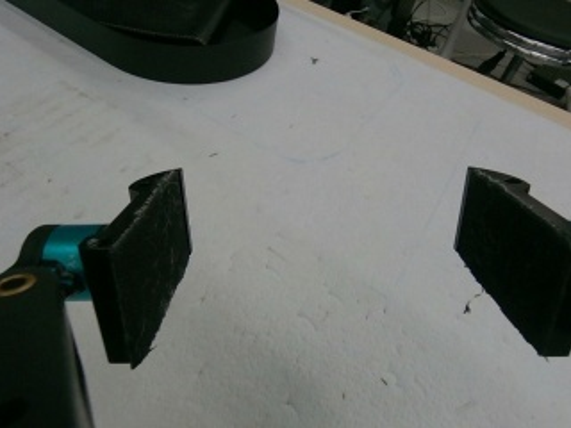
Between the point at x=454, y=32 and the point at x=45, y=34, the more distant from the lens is the point at x=454, y=32.
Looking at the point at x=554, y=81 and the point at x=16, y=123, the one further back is the point at x=554, y=81.
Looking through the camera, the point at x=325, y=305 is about 0.185 m away.
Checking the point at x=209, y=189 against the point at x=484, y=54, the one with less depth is the point at x=209, y=189.
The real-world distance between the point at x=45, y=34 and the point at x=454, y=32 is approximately 1.686 m.
